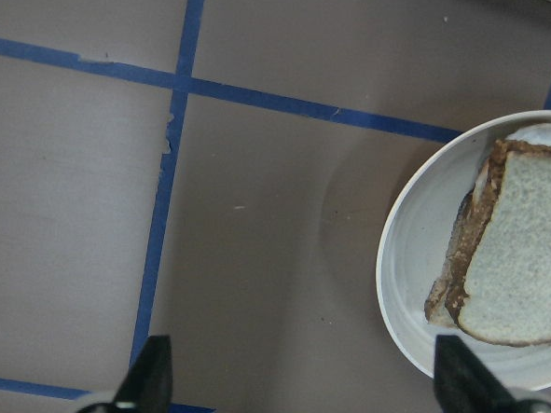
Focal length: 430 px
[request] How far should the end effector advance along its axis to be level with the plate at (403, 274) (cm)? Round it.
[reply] About 14 cm.
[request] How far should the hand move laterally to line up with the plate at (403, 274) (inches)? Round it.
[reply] About 3 in to the right, I think.
